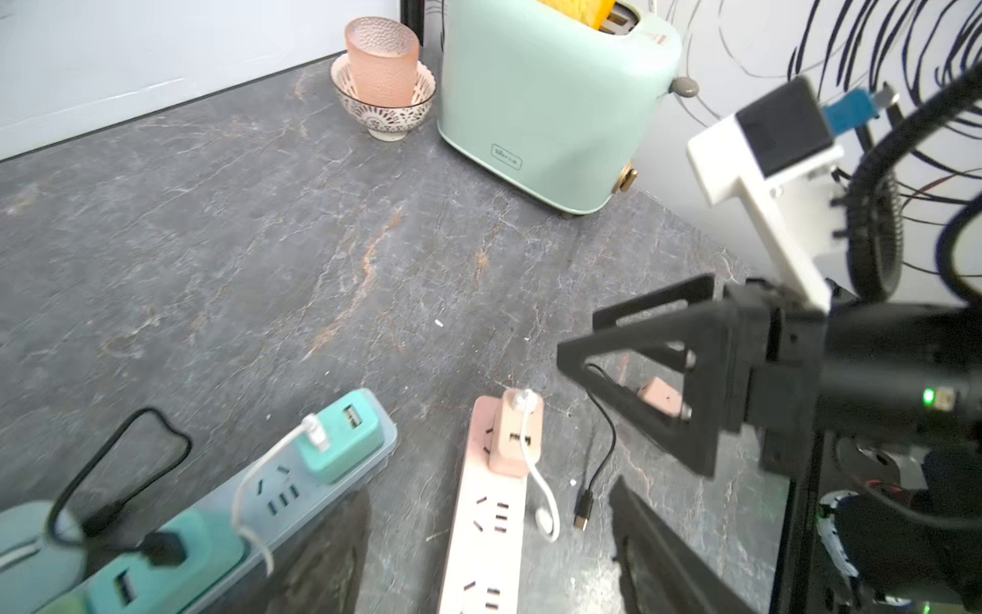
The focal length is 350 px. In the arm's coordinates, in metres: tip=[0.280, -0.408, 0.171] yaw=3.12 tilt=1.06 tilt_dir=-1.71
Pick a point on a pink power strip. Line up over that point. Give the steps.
Pink power strip: pixel (489, 514)
Spot straight below the gripper: (435, 531)
Offset right in the picture: about 0.031 m
Offset up in the picture: about 0.008 m
Picture right, in the arm's axes = (cos(yaw), sin(yaw)) = (cos(3.12), sin(3.12)) = (-1.000, 0.022)
Picture up, in the arm's axes = (-sin(yaw), cos(yaw)) = (-0.022, -1.000)
Move = offset right * picture right + offset up * picture up = 0.031 * (-1.000, 0.022) + 0.008 * (-0.022, -1.000) = (-0.031, -0.007) m
New position = tip + move = (0.280, -0.408) + (-0.031, -0.007) = (0.249, -0.415) m
Length of the move = sqrt((-0.031)^2 + (-0.007)^2) = 0.032 m
Lined up to begin with (within 0.02 m)? 0.032 >= 0.02, so no
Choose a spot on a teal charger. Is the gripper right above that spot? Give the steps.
Teal charger: pixel (349, 418)
Spot straight below the gripper: (435, 531)
Offset right in the picture: about -0.057 m
Offset up in the picture: about 0.046 m
Picture right, in the arm's axes = (cos(yaw), sin(yaw)) = (cos(3.12), sin(3.12)) = (-1.000, 0.022)
Picture up, in the arm's axes = (-sin(yaw), cos(yaw)) = (-0.022, -1.000)
Move = offset right * picture right + offset up * picture up = -0.057 * (-1.000, 0.022) + 0.046 * (-0.022, -1.000) = (0.056, -0.047) m
New position = tip + move = (0.280, -0.408) + (0.056, -0.047) = (0.336, -0.455) m
Length of the move = sqrt(0.056^2 + (-0.047)^2) = 0.073 m
Lined up (within 0.02 m)? 0.073 >= 0.02, so no
